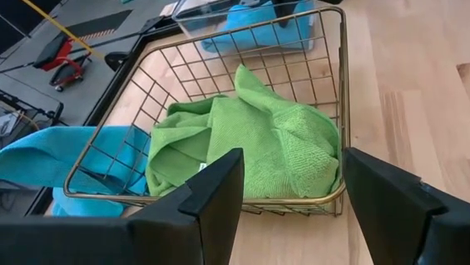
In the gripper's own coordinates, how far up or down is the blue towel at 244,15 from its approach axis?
It's 6.2 centimetres up.
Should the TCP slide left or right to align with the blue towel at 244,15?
Left!
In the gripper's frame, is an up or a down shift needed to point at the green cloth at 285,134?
It's down.
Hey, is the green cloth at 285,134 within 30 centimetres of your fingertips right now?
yes
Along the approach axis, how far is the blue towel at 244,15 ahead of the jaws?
That'd be 34.0 centimetres.
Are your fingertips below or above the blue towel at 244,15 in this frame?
The fingertips appear below the blue towel at 244,15 in the frame.
